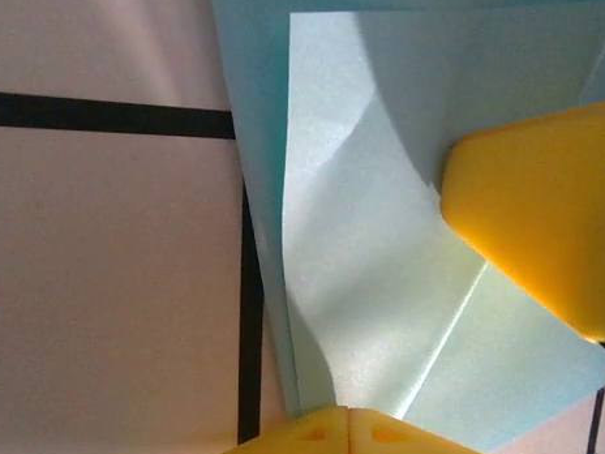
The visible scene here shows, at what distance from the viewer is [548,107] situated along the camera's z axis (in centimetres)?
10.4

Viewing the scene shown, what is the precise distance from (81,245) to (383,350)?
0.06 metres

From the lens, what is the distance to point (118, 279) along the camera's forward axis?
73 mm

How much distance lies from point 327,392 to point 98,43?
66mm

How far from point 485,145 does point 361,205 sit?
0.074 ft

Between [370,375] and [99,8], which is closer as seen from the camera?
[99,8]

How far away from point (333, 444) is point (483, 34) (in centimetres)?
7.6

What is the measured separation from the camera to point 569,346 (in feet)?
0.40

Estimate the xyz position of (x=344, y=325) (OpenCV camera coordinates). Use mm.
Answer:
(8, 18, 91)

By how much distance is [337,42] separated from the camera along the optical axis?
8.2 cm

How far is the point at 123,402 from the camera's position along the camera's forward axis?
0.250 ft

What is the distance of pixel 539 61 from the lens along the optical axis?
3.99 inches

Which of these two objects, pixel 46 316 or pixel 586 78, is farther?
pixel 586 78

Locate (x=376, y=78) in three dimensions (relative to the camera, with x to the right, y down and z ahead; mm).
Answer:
(12, -24, 86)

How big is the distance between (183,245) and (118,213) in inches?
0.40

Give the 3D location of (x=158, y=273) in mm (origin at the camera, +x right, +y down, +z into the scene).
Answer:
(-21, 7, 76)

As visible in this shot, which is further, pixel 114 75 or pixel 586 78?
pixel 586 78

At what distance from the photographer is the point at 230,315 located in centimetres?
8.2

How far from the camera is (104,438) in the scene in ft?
0.25

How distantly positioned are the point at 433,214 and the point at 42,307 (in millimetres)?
66

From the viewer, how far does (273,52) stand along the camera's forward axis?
0.255 feet
